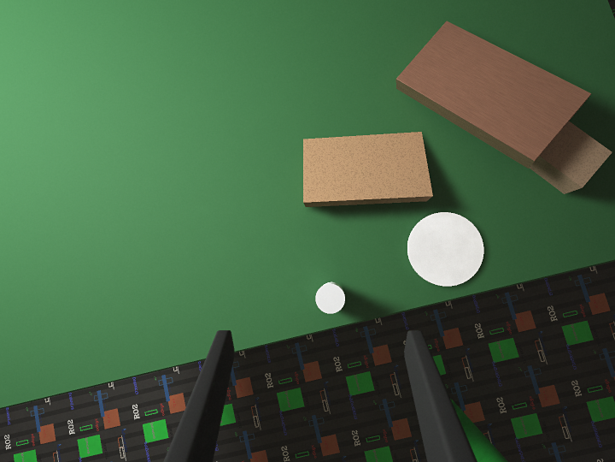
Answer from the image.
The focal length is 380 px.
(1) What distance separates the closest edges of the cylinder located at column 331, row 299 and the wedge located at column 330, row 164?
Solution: Approx. 0.101m
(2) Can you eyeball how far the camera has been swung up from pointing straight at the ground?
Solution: Approx. 8°
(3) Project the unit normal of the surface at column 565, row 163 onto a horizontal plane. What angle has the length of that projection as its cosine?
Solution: Approx. 90°
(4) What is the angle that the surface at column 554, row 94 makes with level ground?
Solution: Approx. 12°
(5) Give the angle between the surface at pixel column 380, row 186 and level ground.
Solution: Approx. 19°
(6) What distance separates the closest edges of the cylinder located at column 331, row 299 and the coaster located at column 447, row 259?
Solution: Approx. 0.094m
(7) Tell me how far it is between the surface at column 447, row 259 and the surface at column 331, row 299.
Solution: Approx. 0.170m
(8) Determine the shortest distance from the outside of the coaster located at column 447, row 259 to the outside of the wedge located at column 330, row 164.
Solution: Approx. 0.019m
